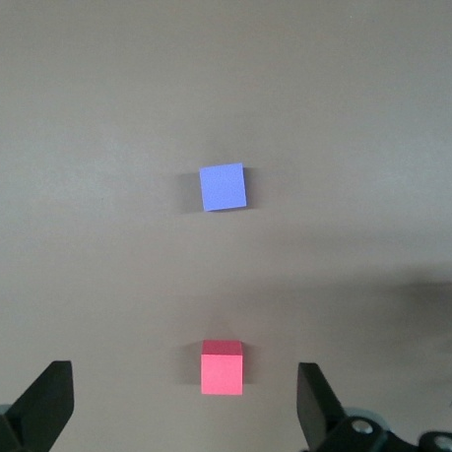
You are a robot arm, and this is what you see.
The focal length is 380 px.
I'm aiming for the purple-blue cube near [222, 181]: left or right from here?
Going by the photo, right.
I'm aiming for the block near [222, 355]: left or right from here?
Going by the photo, right.
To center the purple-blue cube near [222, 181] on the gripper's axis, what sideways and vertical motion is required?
Move 2.8 cm to the right and 11.1 cm up.
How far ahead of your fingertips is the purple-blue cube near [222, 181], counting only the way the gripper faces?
That'd be 38.0 cm.
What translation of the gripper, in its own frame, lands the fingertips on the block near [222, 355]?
In the end effector's own frame, reaching the block near [222, 355] takes a move of 2.9 cm to the right, 13.9 cm down and 38.3 cm forward.
